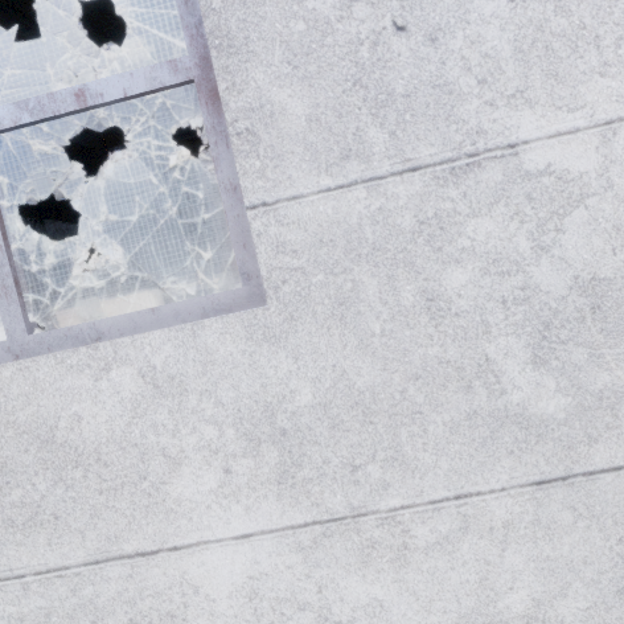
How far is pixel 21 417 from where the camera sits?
6.05 ft

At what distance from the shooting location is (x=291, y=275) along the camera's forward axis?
1.75 meters

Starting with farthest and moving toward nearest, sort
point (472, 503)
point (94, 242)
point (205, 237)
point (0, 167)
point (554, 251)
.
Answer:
point (205, 237) > point (94, 242) > point (0, 167) > point (472, 503) > point (554, 251)

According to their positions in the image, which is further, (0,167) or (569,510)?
(0,167)

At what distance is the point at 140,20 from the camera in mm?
4802

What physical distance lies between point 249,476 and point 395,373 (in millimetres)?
770

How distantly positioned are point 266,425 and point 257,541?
20.5 inches

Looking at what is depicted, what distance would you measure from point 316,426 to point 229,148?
4.04ft

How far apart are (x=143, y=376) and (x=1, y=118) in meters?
1.28

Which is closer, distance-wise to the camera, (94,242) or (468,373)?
(468,373)

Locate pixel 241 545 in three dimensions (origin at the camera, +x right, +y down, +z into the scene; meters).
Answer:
(-0.31, 1.02, 1.87)

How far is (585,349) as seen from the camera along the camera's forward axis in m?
1.74

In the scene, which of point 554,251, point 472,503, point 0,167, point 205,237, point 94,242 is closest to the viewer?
point 554,251

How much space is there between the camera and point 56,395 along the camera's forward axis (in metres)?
1.83

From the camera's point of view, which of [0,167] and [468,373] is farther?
[0,167]

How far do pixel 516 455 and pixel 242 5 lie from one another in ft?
7.02

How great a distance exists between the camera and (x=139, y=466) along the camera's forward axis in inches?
72.8

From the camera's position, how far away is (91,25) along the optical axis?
467 cm

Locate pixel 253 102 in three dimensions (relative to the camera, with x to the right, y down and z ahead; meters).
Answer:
(-0.24, -0.85, 1.68)

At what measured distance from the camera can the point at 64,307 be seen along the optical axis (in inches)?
441

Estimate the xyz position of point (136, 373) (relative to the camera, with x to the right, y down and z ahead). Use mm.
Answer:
(-757, 263, 1810)

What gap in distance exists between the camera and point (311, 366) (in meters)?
1.78

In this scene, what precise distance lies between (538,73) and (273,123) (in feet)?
3.46
